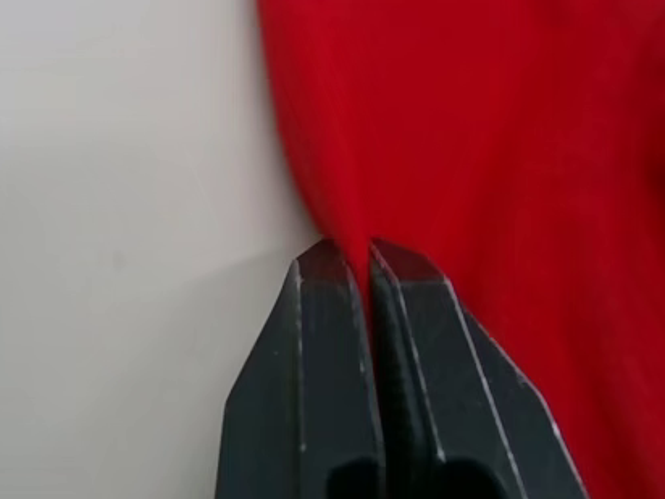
depth order the spot at pixel <273, 257> vs the spot at pixel <467, 2> - farther: the spot at pixel <467, 2>
greater camera distance (the spot at pixel <447, 367>, the spot at pixel <194, 265>): the spot at pixel <194, 265>
distance between the spot at pixel <467, 2> and the spot at pixel <194, 265>: 8.9cm
depth reading for the spot at pixel <288, 377>: 6.4cm
the spot at pixel <596, 196> / the spot at pixel <376, 270> distance: 5.4cm
camera proximity the spot at pixel <376, 270> vs the spot at pixel <596, 196>: the spot at pixel <376, 270>
